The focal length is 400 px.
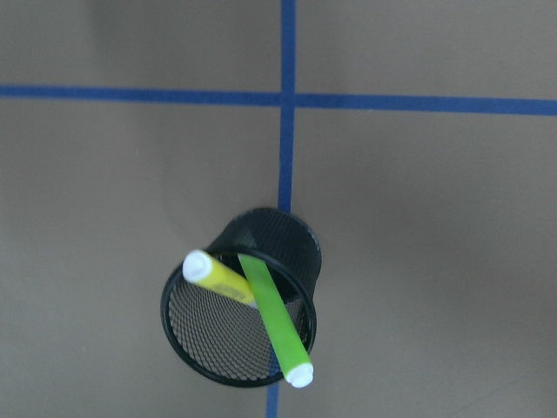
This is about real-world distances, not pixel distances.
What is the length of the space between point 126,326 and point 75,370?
79 millimetres

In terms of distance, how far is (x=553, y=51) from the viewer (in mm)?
251

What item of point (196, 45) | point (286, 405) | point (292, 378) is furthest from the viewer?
point (286, 405)

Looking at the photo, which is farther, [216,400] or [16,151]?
[216,400]

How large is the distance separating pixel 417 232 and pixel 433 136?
7.0 cm

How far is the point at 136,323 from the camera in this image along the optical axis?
1.167ft

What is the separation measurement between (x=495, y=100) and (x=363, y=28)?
99 millimetres

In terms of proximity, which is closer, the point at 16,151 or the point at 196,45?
the point at 196,45

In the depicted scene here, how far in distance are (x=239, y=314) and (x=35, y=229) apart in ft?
0.65

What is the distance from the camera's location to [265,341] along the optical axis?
0.911ft

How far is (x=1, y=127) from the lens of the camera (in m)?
0.33

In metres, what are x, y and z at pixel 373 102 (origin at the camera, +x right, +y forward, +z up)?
(0.065, 0.276, 0.072)

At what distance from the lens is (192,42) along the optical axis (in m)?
0.28

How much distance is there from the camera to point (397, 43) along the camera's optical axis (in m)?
0.26

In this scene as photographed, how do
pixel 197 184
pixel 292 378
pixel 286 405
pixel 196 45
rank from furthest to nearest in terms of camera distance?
1. pixel 286 405
2. pixel 197 184
3. pixel 196 45
4. pixel 292 378

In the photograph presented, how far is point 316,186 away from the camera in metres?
0.30

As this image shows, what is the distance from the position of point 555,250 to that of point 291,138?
0.20 metres

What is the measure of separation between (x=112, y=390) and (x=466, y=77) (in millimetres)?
399

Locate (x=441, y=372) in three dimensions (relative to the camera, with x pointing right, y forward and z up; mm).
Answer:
(130, 320, -131)

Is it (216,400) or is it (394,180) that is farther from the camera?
(216,400)

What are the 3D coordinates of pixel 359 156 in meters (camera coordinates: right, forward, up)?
(0.058, 0.287, 0.037)

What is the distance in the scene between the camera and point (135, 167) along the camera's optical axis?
1.040 ft

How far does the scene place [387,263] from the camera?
30.4 cm
